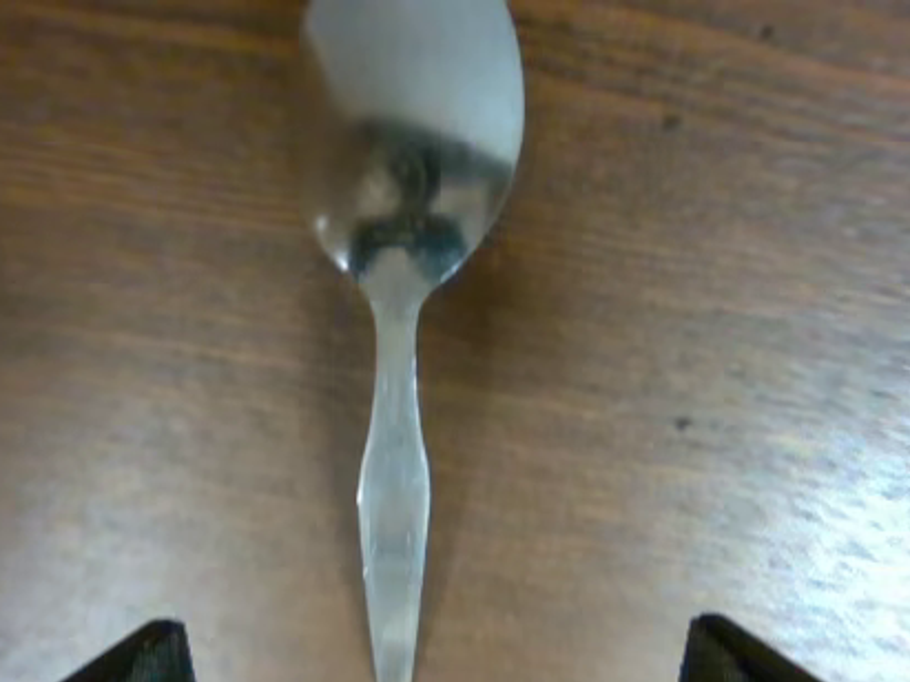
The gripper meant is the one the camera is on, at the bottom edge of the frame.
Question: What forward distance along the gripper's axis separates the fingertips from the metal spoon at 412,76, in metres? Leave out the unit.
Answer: 0.021

